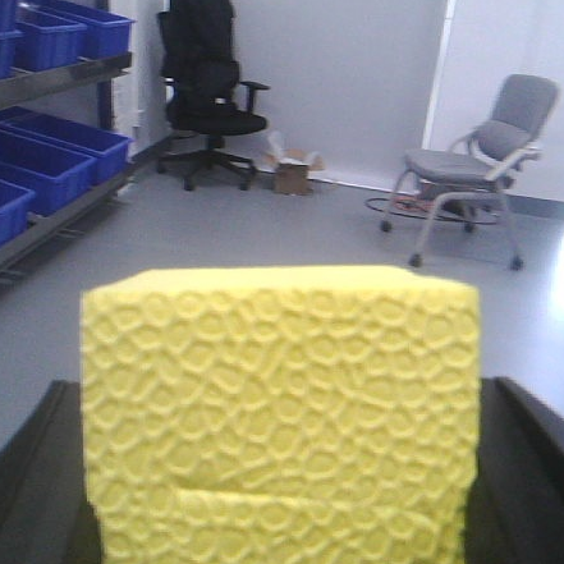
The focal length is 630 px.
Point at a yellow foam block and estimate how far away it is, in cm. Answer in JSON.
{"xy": [279, 415], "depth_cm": 8.3}
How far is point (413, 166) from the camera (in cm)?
304.9
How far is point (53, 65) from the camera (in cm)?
235.3
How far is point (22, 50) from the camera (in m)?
2.192
